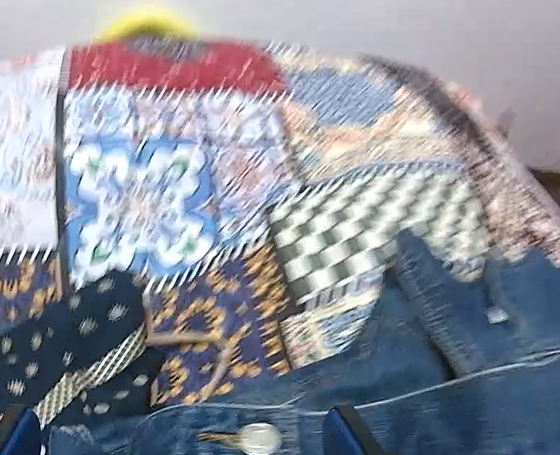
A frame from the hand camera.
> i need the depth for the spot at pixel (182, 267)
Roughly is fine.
about 0.35 meters
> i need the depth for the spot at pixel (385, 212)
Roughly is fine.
about 0.33 meters
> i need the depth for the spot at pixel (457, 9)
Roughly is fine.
about 1.20 meters
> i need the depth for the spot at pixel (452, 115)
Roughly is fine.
about 0.50 meters
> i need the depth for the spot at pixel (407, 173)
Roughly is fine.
about 0.37 meters
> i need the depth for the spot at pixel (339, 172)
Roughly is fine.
about 0.38 meters
